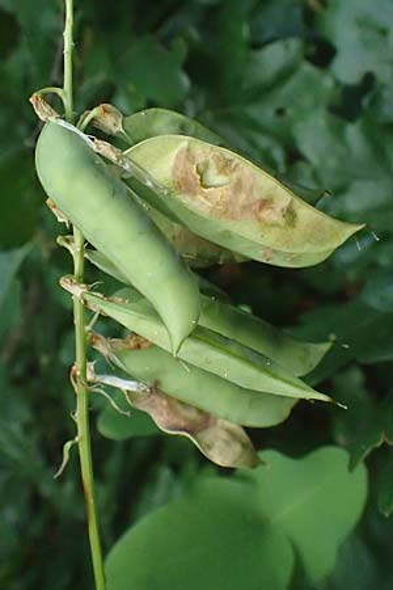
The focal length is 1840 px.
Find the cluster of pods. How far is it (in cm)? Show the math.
Location: (164, 257)
Endpoints: (109, 105), (256, 462)
Size in pixels = √((256 − 109)² + (462 − 105)²) = 386 px
Real size ≈ 4.6 cm
Depth = focal length × real size ÷ size in pixels = 1840 × 4.6 ÷ 386 = 21.9 cm
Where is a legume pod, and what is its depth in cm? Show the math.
Location: (199, 348)
Endpoints: (60, 282), (330, 400)
Size in pixels = √((330 − 60)² + (400 − 282)²) = 295 px
Real size ≈ 3.5 cm
Depth = focal length × real size ÷ size in pixels = 1840 × 3.5 ÷ 295 = 21.8 cm
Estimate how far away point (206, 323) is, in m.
0.227
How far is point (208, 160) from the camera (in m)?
0.214
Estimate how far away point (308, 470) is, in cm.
27.1
